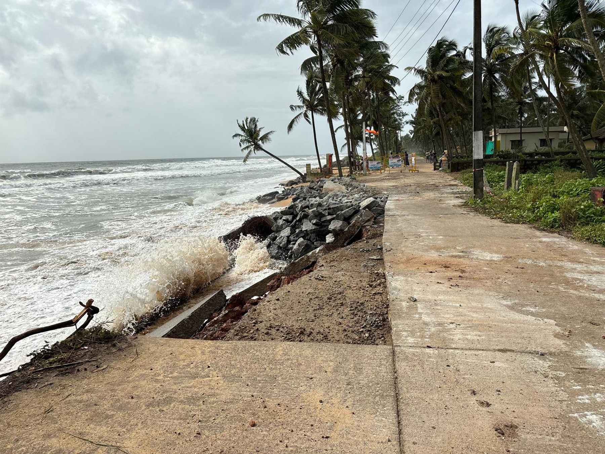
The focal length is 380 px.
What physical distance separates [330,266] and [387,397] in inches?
128

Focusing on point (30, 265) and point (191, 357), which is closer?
point (191, 357)

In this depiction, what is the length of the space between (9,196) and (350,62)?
24.9 meters

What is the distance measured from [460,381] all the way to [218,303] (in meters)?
3.31

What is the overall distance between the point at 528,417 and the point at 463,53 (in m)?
34.4

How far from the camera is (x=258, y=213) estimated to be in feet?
51.6

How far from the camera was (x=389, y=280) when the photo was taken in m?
4.23

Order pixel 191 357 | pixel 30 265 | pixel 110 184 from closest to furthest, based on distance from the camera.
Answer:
pixel 191 357 → pixel 30 265 → pixel 110 184

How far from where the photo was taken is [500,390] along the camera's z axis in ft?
7.35

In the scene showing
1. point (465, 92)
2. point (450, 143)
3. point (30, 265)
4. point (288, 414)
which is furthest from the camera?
point (450, 143)

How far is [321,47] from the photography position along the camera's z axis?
20906mm

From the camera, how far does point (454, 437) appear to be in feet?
6.23

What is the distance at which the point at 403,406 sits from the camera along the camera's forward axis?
2.14m

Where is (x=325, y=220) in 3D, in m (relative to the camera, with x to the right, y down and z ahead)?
(0.58, -0.16, 9.80)

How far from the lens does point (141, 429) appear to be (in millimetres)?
2062

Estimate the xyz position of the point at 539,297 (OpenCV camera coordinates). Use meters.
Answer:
(2.23, 0.66, 3.59)

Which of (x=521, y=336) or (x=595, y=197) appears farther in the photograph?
(x=595, y=197)

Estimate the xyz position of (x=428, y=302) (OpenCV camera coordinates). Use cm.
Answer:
(117, 71, 356)

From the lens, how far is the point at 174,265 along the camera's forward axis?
6.02 m

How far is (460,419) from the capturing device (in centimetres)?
201

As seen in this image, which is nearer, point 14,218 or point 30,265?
point 30,265

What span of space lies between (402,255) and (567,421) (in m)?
3.32

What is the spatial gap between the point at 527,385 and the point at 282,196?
60.1 feet
